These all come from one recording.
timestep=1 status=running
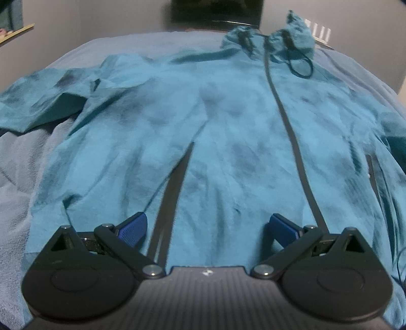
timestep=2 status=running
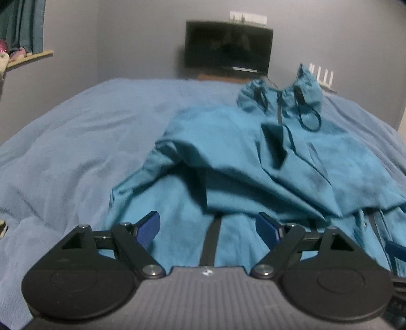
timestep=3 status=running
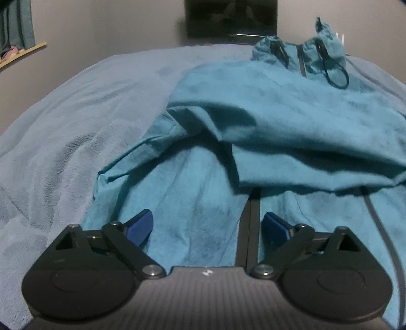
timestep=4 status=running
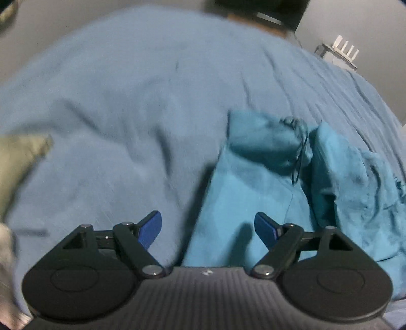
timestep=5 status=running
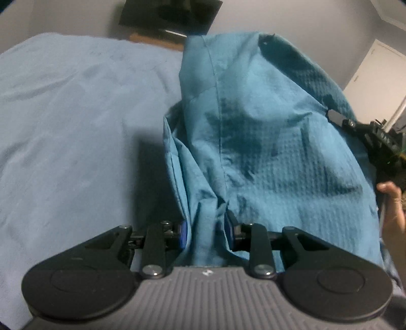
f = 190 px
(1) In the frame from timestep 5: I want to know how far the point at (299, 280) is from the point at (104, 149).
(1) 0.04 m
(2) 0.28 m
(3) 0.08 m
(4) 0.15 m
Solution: 2
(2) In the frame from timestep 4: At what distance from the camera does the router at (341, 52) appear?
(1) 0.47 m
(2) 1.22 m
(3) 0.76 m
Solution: 2
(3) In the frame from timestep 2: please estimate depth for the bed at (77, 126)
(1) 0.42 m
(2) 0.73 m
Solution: 1
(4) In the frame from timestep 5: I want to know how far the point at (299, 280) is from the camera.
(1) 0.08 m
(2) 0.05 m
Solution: 2
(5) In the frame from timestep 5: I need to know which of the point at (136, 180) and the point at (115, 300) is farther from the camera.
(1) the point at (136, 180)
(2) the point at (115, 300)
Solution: 1
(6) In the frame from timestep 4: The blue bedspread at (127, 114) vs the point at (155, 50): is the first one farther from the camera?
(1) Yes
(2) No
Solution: 2
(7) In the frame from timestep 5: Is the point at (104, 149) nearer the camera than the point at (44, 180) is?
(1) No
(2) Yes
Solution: 1
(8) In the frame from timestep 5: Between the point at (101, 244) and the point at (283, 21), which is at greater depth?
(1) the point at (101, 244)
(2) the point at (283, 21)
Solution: 2
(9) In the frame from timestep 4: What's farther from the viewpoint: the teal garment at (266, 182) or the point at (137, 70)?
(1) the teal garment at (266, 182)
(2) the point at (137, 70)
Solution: 2
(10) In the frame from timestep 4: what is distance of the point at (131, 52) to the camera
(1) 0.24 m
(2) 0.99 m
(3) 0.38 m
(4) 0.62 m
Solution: 3
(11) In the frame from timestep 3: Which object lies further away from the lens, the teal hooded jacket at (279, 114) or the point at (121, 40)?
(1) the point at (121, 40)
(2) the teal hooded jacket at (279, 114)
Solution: 1
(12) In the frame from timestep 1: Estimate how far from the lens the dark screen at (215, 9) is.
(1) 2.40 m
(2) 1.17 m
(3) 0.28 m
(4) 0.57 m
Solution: 2
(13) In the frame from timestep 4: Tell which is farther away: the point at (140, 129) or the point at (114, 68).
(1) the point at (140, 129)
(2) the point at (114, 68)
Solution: 2
